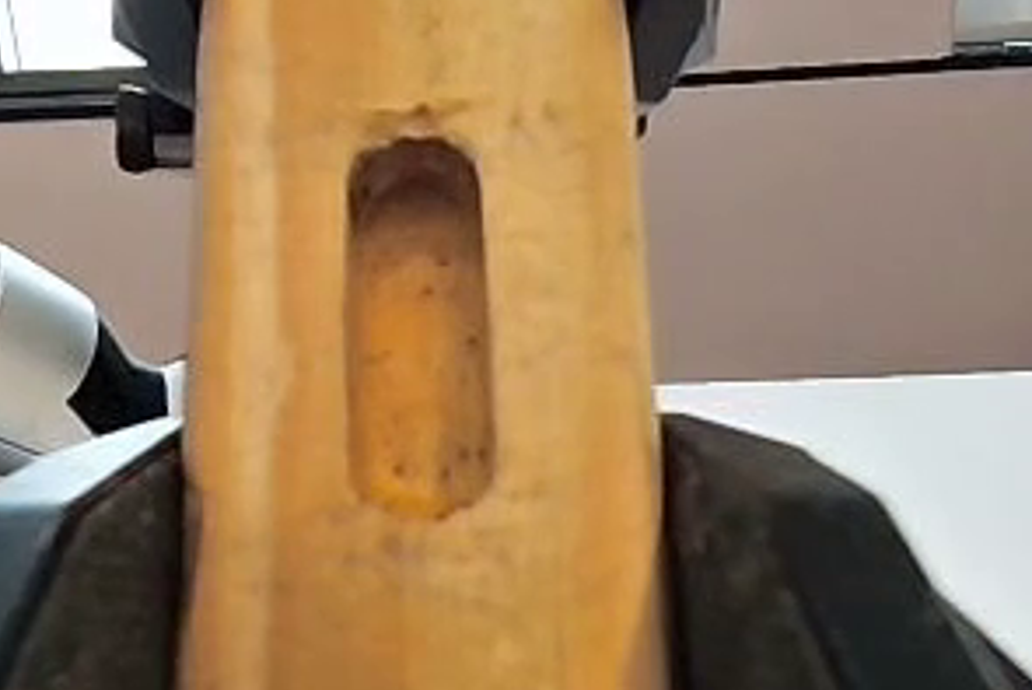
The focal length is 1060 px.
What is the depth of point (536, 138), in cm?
9.5
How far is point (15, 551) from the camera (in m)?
0.070
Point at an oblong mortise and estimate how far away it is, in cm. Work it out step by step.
Position in the image: (418, 285)
Edge pixels: (411, 141), (423, 515)
Apparent size = √((423 - 411)² + (515 - 141)²) = 374 px
Physical size ≈ 3.4 cm
Depth = focal length · physical size / apparent size = 1060 · 3.4 / 374 = 9.6 cm
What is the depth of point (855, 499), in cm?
7.5
